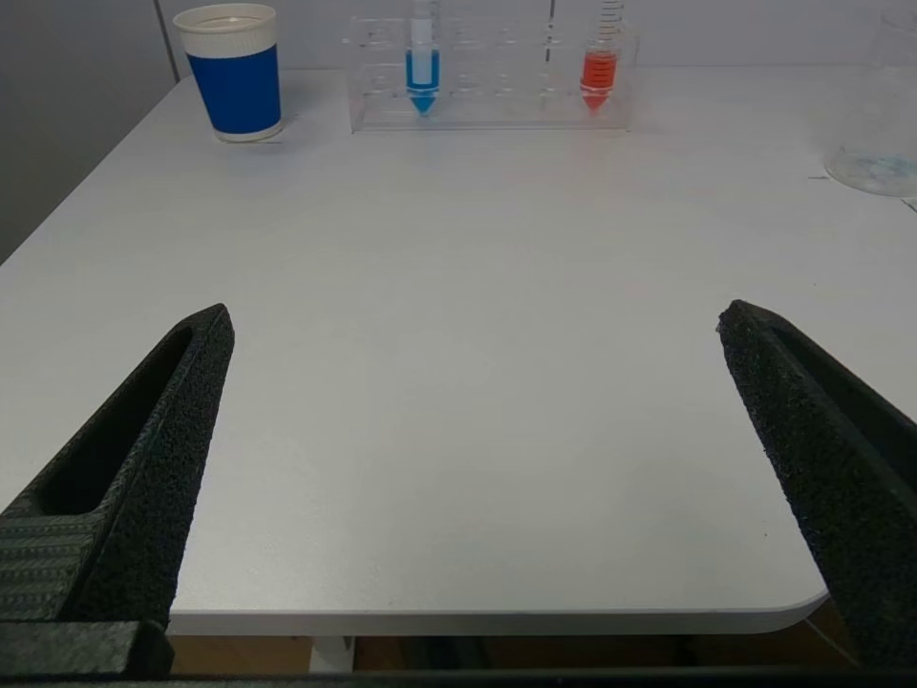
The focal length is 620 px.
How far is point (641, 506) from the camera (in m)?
0.241
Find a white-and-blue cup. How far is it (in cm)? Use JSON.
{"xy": [226, 32], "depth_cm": 45.6}
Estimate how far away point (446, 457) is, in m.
0.262
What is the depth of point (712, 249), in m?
0.381
